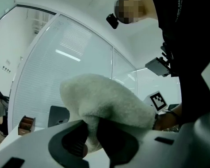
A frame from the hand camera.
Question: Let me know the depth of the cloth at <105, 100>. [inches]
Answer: 3.4

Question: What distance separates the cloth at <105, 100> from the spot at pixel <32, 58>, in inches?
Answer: 33.1

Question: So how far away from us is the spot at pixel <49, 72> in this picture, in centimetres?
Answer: 54.0

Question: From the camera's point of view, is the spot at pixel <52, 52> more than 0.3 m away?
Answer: Yes

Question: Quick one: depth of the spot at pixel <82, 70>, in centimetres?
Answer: 82.5

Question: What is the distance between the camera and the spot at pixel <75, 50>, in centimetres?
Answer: 78.9

